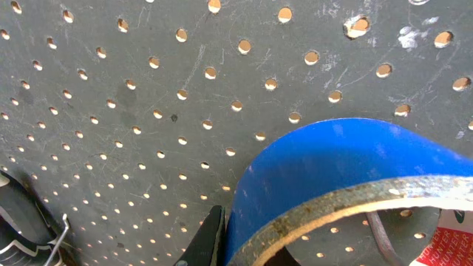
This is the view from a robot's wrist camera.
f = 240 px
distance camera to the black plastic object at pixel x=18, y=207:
18 cm
